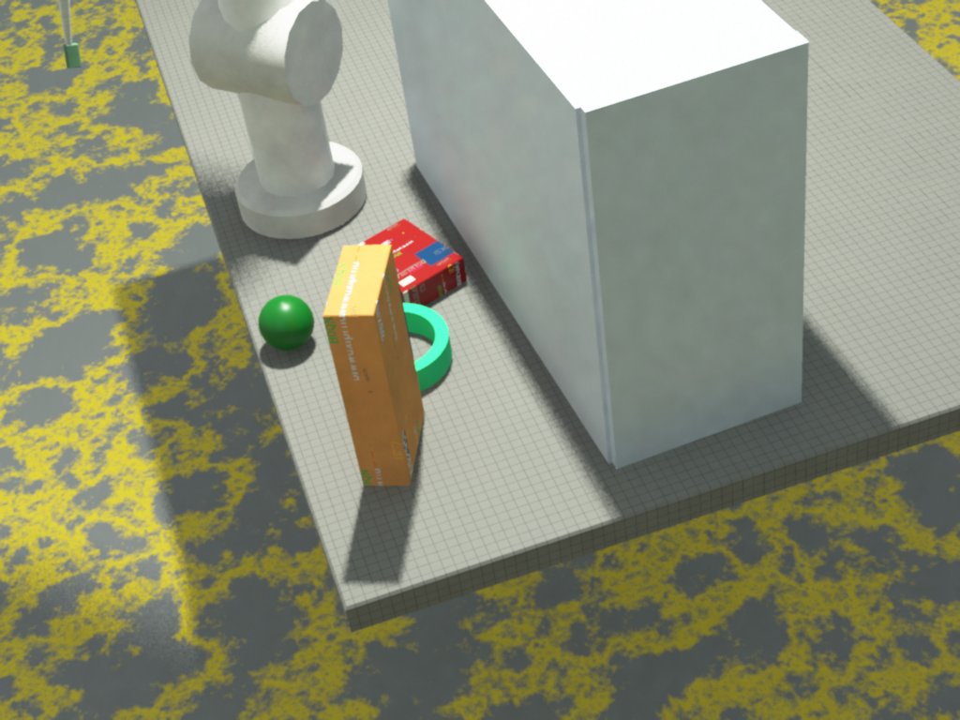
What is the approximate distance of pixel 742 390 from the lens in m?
1.265

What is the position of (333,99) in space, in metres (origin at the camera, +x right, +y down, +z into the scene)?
(-0.160, -0.283, 1.733)

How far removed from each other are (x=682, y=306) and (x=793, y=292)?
0.315 ft

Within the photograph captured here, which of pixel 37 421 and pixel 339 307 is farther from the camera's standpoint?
pixel 37 421

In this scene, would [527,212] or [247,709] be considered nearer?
[527,212]

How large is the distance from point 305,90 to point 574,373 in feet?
1.272

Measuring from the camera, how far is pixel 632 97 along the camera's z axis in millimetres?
1053

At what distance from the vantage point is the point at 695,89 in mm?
1067

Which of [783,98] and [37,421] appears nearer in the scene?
[783,98]

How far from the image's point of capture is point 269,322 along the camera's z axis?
1394 mm

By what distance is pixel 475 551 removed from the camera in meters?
1.219

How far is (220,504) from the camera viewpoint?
227.0cm

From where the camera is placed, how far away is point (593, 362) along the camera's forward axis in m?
1.214

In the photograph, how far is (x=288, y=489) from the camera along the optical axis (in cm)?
227.7

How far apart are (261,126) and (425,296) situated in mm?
230

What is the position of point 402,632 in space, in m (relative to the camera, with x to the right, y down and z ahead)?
(-0.100, 0.352, 2.057)

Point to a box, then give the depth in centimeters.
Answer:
(421,262), 145.1 centimeters

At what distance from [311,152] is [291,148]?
0.073 feet
